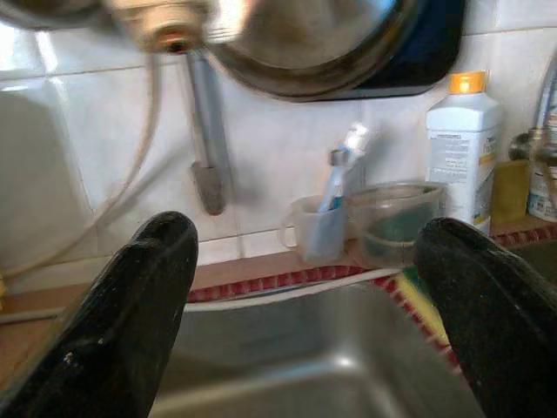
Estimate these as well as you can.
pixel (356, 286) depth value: 44 cm
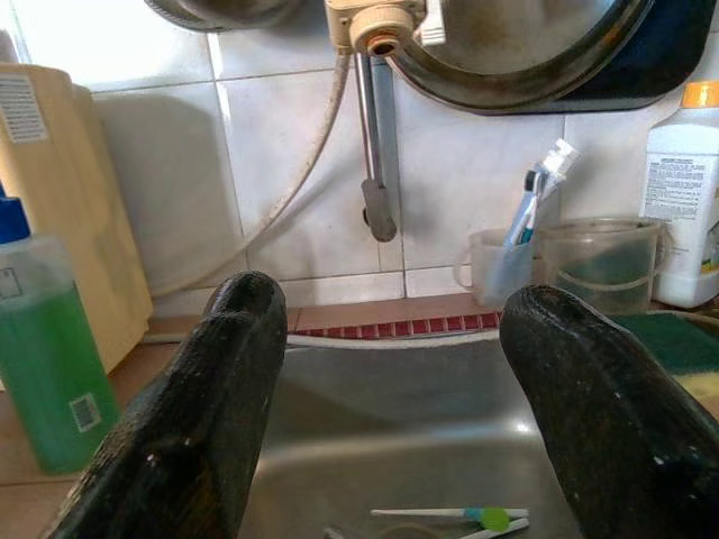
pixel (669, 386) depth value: 6 cm
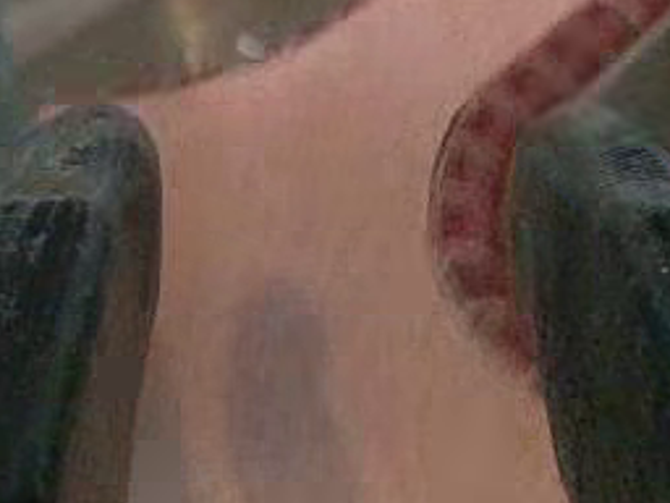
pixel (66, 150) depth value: 9 cm
